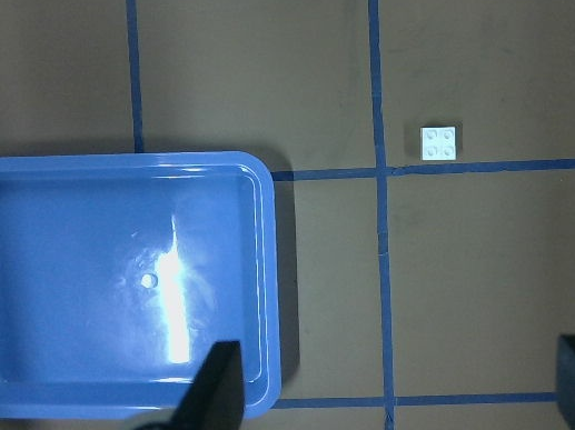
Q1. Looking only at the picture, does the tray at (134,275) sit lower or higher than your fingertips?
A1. higher

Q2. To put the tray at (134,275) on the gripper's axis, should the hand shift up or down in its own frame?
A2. down

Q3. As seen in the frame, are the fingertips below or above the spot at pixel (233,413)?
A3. above

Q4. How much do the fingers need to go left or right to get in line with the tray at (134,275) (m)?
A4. left 0.24m

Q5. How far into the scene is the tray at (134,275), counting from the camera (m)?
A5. around 0.53m

